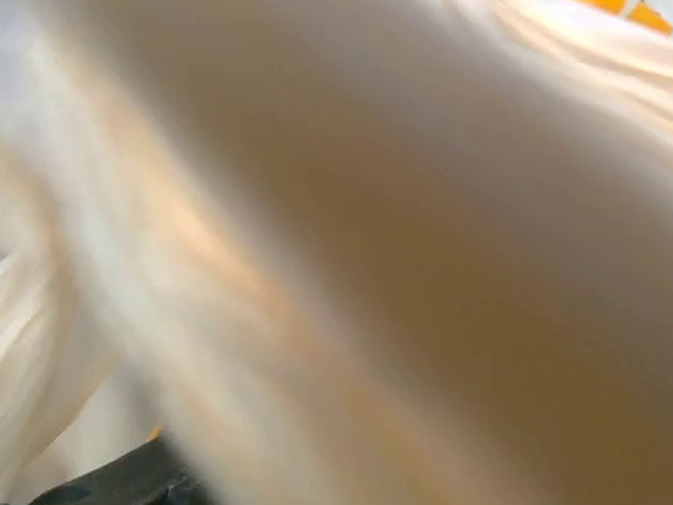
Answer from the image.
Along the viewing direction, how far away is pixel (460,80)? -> Approx. 267 mm
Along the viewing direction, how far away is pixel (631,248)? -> Approx. 226 mm
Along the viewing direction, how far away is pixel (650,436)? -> Approx. 200 mm
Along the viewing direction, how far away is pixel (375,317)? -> Approx. 205 mm
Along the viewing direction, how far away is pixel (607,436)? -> Approx. 201 mm
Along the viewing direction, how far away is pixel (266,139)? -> Approx. 251 mm
